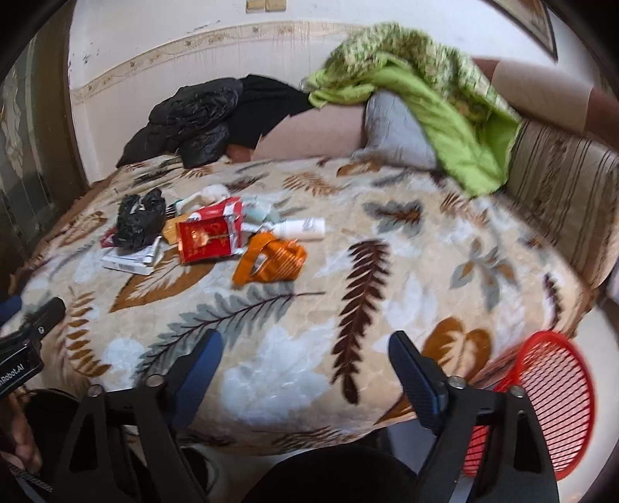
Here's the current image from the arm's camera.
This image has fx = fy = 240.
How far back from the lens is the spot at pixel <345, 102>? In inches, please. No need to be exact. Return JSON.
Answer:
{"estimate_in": 27}
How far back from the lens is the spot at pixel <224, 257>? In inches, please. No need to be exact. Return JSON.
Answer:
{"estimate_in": 12}
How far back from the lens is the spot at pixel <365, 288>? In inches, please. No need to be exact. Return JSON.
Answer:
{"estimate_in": 10}
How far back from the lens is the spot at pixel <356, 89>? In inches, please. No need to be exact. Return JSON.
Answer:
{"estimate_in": 25}
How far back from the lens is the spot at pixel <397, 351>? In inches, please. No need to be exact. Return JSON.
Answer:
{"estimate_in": 4}
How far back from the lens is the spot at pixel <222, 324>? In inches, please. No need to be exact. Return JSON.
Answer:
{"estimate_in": 9}
